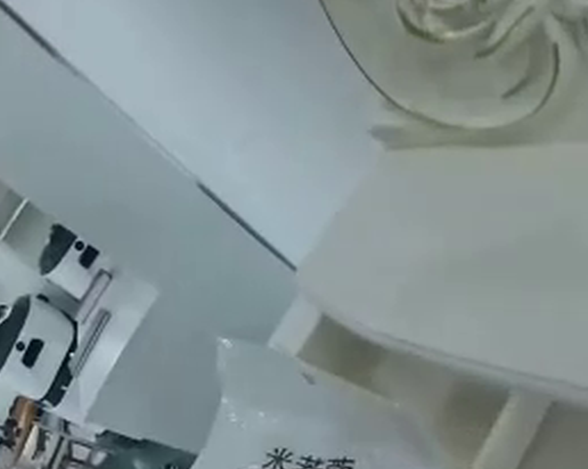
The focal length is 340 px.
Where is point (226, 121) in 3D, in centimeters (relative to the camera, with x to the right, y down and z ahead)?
(-8.2, -13.6, 42.7)

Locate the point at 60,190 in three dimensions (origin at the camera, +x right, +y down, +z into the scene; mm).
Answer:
(-447, -100, 638)

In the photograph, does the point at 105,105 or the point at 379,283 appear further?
the point at 105,105

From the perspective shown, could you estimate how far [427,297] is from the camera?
0.141 meters

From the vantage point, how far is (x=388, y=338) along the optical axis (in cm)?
14.0

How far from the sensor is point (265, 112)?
0.354 meters

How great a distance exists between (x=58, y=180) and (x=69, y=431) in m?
2.131

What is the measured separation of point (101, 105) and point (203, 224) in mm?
318

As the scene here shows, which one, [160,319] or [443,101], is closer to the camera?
[443,101]

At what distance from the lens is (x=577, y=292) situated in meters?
0.096

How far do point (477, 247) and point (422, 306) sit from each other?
1.52 inches

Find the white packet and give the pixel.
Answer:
[295, 445]

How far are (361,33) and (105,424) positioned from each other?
0.860 meters

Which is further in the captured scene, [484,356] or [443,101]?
[443,101]

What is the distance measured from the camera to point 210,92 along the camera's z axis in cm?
38.7

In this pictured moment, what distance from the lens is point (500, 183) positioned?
161 millimetres

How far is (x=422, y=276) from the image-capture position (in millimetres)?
151

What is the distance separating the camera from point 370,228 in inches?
8.31
